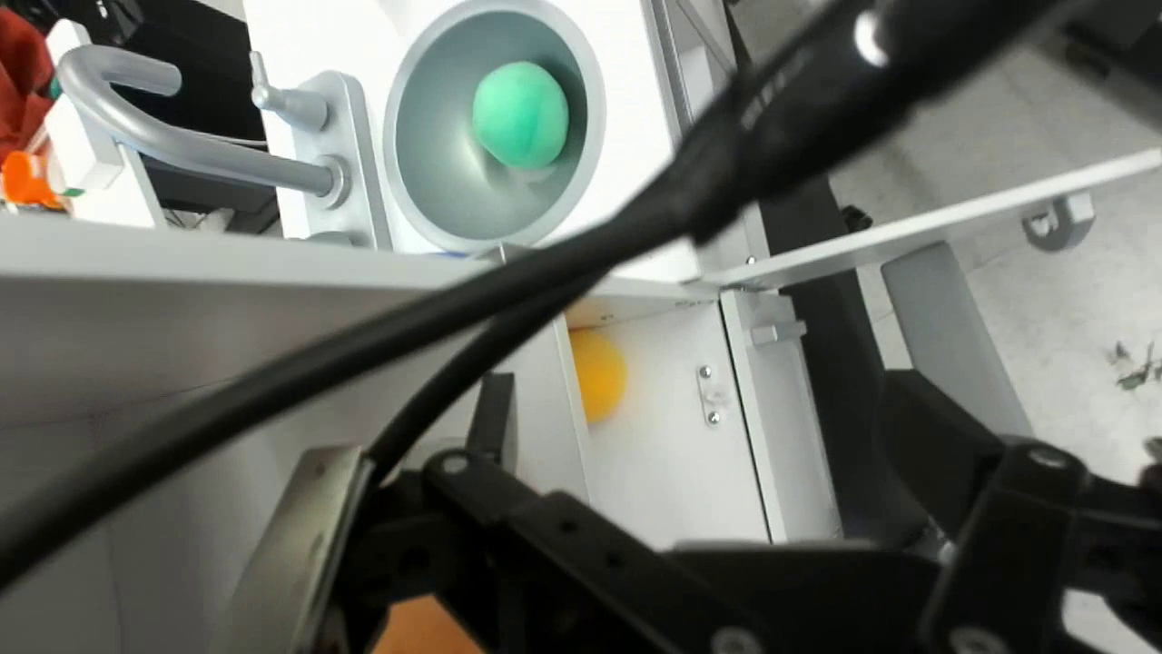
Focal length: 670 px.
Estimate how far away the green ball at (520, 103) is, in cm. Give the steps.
Physical span ≈ 6.6 cm
Endpoints: (520, 62), (520, 167)
Apparent span = 167 - 62 = 105 px
Distance from the camera = focal length × physical span / apparent span = 670 × 6.6 / 105 = 42.1 cm
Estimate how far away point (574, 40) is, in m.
0.393
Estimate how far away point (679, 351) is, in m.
0.460
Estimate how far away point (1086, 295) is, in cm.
102.6
